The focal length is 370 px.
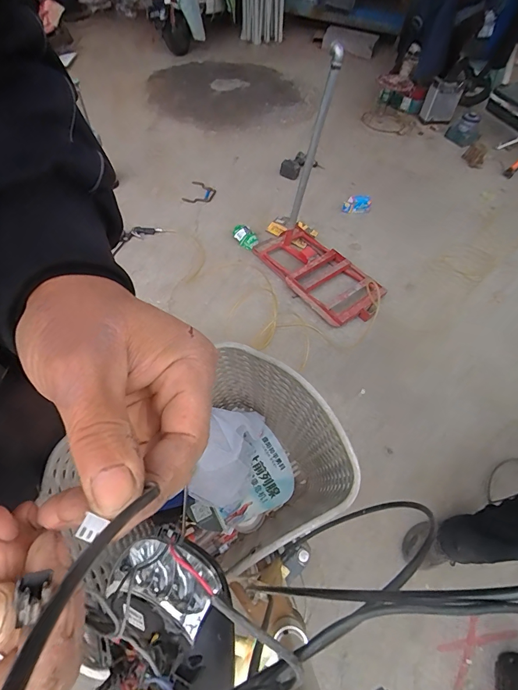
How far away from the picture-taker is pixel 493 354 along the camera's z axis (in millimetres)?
1556

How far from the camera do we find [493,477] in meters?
1.23

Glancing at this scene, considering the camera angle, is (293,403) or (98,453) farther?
(293,403)

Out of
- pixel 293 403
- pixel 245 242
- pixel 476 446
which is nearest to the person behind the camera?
pixel 293 403

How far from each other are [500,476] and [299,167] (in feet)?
5.63

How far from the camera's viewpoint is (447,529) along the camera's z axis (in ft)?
3.37

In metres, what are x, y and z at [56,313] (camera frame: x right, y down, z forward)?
(-0.085, -0.013, 0.153)

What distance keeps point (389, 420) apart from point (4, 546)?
132.2 cm

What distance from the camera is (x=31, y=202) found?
0.21 m

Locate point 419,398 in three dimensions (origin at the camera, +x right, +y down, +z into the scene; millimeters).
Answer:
(619, 205, 1406)

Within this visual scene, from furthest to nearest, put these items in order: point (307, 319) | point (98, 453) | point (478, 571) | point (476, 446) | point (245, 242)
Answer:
point (245, 242), point (307, 319), point (476, 446), point (478, 571), point (98, 453)

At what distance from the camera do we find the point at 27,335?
153mm

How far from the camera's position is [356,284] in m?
1.61

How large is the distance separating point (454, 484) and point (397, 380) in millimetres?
407

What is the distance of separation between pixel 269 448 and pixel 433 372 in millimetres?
1081

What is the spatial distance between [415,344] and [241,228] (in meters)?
0.95

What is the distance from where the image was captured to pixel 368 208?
1.94 m

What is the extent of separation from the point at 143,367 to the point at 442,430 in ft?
4.63

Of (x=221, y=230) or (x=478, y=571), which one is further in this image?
(x=221, y=230)

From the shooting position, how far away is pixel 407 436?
1292 millimetres

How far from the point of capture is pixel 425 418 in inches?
53.53

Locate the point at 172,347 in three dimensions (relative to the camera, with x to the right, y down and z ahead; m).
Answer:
(-0.039, 0.001, 0.165)

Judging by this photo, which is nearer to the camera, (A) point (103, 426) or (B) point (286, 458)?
(A) point (103, 426)
